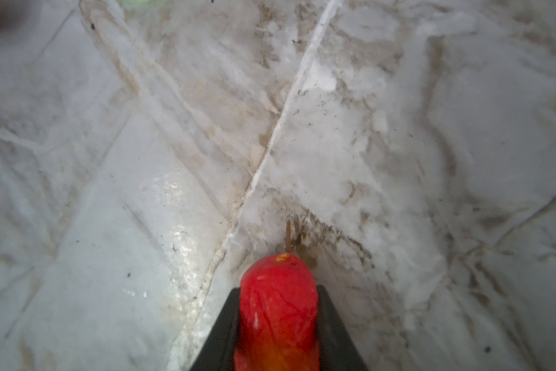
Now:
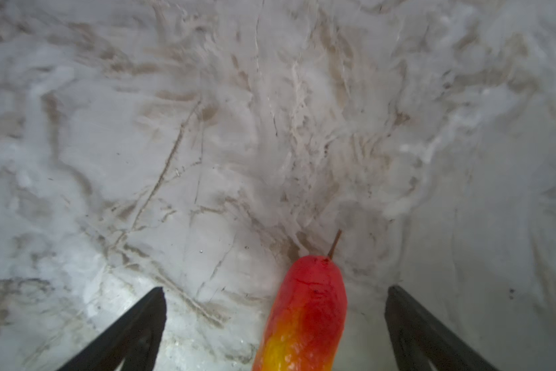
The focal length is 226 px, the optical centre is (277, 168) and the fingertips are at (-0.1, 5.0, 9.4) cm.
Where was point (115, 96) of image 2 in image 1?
[518, 70]
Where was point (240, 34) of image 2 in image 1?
out of view
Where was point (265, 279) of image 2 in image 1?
out of view
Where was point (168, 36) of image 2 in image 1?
out of view
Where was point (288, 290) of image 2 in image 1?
out of view
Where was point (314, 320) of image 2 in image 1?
out of view
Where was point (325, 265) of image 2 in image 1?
out of view
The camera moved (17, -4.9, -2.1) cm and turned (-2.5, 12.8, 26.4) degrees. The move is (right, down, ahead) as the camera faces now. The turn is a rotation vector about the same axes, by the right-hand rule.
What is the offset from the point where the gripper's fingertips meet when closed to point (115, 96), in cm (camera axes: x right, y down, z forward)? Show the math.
Same point in image 1: (518, 70)
Lens distortion: small
Without the rotation = (518, 70) rotated by (2.5, -12.8, -26.4) degrees = (378, 0)
Shift in x = 378 − 115 = 263 px
Pixels from centre = 378 − 277 = 101 px
Depth = (focal length × move right − pixels from centre × move ahead) ÷ shift = (226 × 17 − 101 × (-2.1)) ÷ 263 = (3842 − (-212.1)) ÷ 263 = 4054.1 ÷ 263 = 15.4 cm
Right of the camera ≈ -11.1 cm
Down from the camera ≈ -4.6 cm
From the fingertips = (right, down, depth) − fingertips = (-11.1, -4.6, 15.4) − (-0.1, 5.0, 9.4) = (-11.0, -9.6, 6.0) cm
Between the fingers? no
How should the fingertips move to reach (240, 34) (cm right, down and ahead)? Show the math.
Same point in image 1: out of view, so can't triangulate
Depth by eye ≈ 16.3 cm
Right of the camera ≈ -2.7 cm
Down from the camera ≈ -9.1 cm
From the fingertips = (right, down, depth) − fingertips = (-2.7, -9.1, 16.3) − (-0.1, 5.0, 9.4) = (-2.6, -14.1, 6.9) cm
Between the fingers? no
